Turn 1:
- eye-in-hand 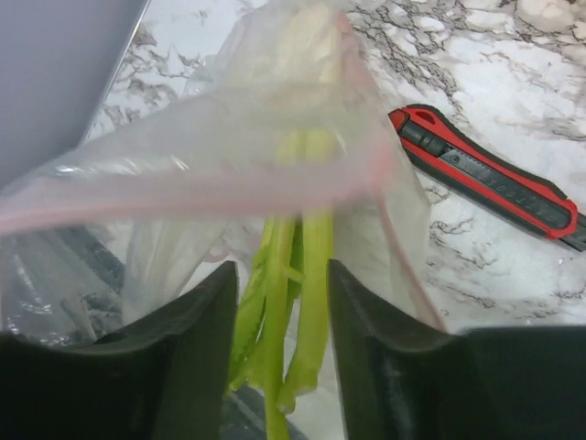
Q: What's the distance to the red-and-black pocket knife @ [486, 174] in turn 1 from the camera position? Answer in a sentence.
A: The distance between the lens and the red-and-black pocket knife @ [486, 174] in turn 1 is 24.1 cm.
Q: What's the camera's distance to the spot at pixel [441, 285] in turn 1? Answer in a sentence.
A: From the lens, the spot at pixel [441, 285] in turn 1 is about 26.1 cm away.
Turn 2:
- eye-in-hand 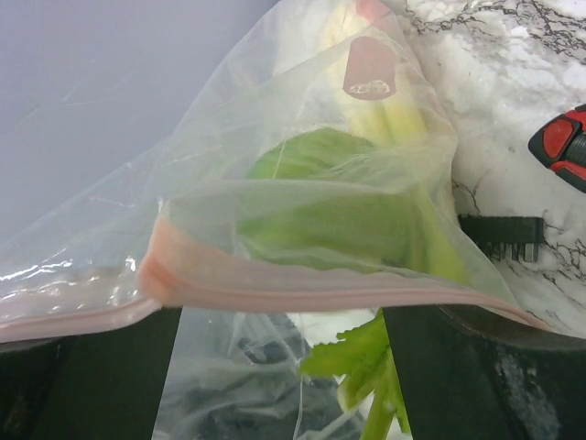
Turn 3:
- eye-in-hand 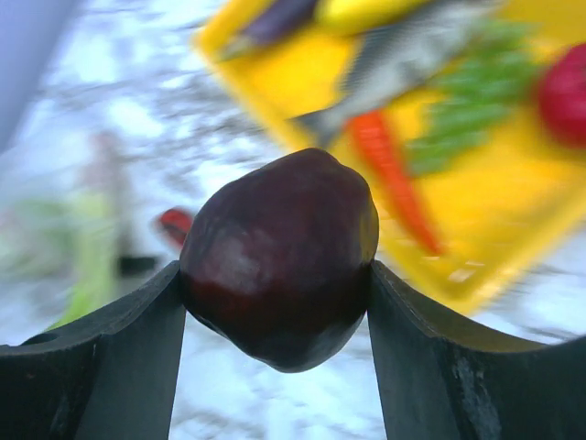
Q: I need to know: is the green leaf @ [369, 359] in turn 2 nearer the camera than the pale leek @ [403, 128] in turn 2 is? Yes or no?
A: yes
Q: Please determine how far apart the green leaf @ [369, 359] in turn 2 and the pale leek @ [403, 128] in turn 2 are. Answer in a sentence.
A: The green leaf @ [369, 359] in turn 2 and the pale leek @ [403, 128] in turn 2 are 14.0 cm apart.
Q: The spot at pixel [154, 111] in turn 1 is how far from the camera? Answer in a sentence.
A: The camera is separated from the spot at pixel [154, 111] in turn 1 by 39.5 cm.
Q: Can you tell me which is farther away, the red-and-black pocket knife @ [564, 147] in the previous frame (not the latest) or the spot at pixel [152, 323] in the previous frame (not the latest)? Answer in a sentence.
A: Of the red-and-black pocket knife @ [564, 147] in the previous frame (not the latest) and the spot at pixel [152, 323] in the previous frame (not the latest), the one farther from the camera is the red-and-black pocket knife @ [564, 147] in the previous frame (not the latest).
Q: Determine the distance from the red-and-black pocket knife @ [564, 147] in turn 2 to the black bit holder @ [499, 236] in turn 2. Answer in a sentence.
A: The vector from the red-and-black pocket knife @ [564, 147] in turn 2 to the black bit holder @ [499, 236] in turn 2 has a length of 5.7 cm.
